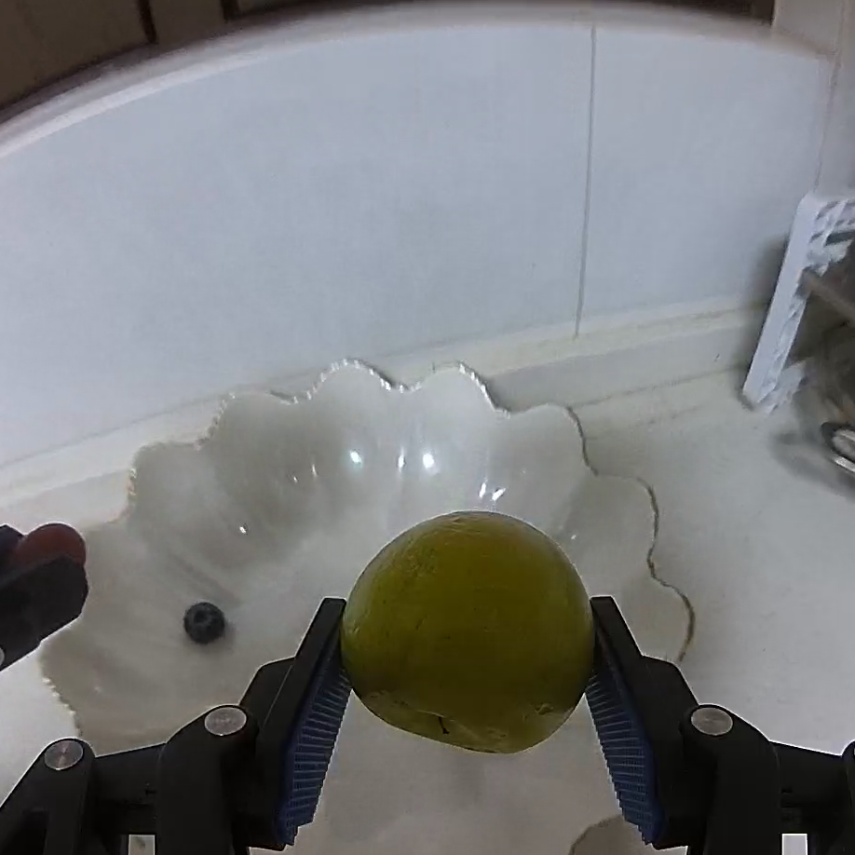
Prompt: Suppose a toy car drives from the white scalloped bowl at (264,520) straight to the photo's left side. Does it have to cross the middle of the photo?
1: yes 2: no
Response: 2

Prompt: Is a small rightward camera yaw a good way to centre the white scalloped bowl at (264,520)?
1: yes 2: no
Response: 2

